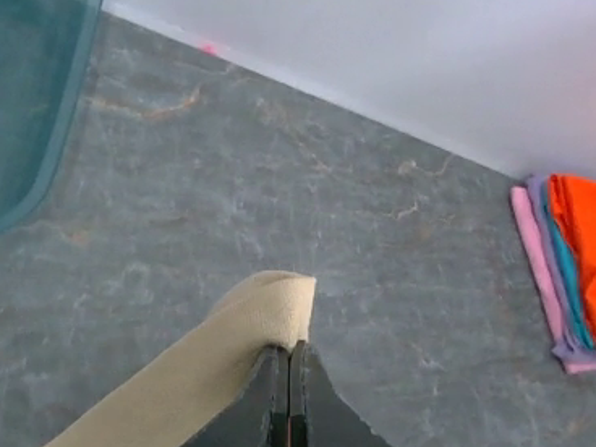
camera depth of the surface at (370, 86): 75.8 centimeters
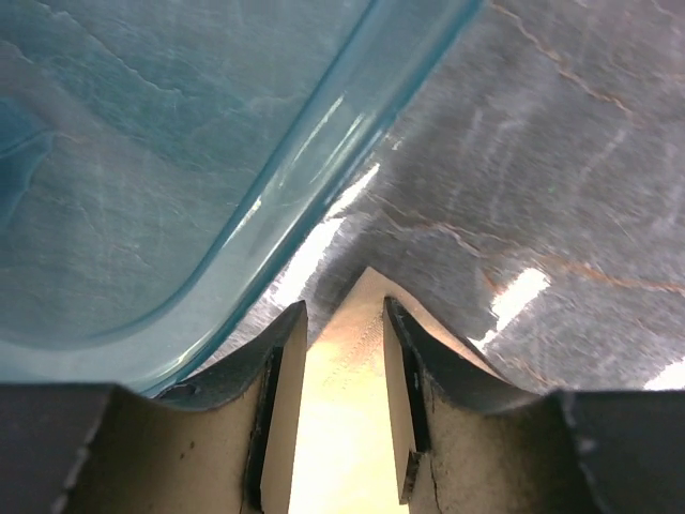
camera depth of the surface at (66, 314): 19.7 centimeters
